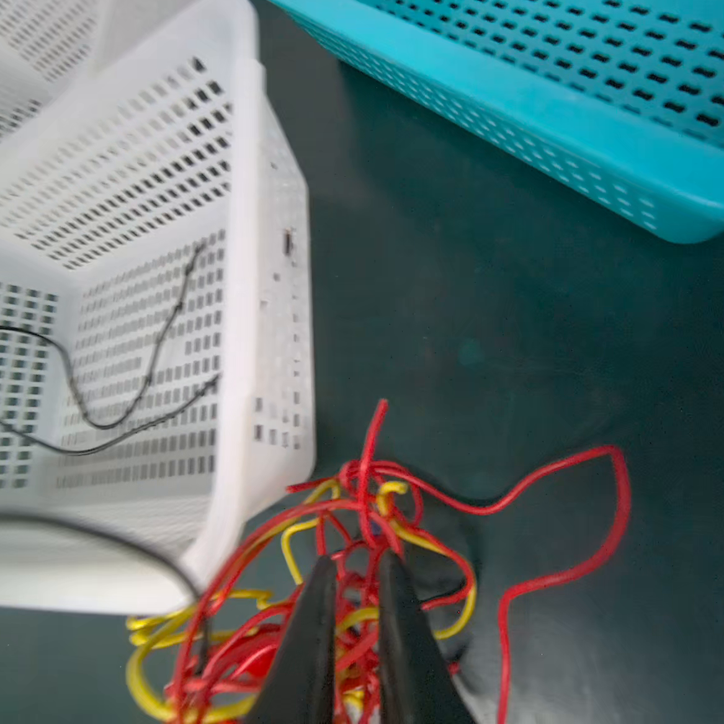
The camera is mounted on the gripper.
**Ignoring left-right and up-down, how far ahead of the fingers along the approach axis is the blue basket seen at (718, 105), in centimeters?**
15.4 cm

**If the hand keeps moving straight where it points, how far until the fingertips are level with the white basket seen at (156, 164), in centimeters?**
25.9 cm

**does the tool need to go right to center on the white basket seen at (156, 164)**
No

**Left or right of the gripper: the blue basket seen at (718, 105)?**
Right

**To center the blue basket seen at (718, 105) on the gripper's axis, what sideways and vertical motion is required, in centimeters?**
Right: 16.6 cm and up: 9.3 cm

